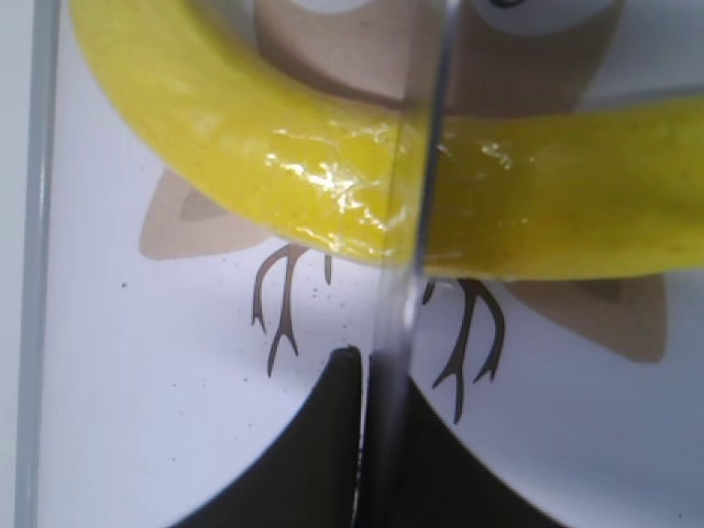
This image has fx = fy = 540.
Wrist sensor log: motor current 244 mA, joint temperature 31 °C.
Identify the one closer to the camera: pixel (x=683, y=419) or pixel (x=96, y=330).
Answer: pixel (x=683, y=419)
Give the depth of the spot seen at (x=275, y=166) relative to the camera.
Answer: approx. 11.1cm
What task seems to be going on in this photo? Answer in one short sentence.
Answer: The robot seems to be reaching for the curved yellow object.
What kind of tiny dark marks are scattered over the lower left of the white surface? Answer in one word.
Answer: Dots
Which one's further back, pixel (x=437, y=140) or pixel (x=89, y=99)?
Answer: pixel (x=89, y=99)
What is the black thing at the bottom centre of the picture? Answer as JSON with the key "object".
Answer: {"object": "gripper"}
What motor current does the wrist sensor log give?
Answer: 244 mA
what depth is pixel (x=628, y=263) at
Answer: approx. 10.1cm
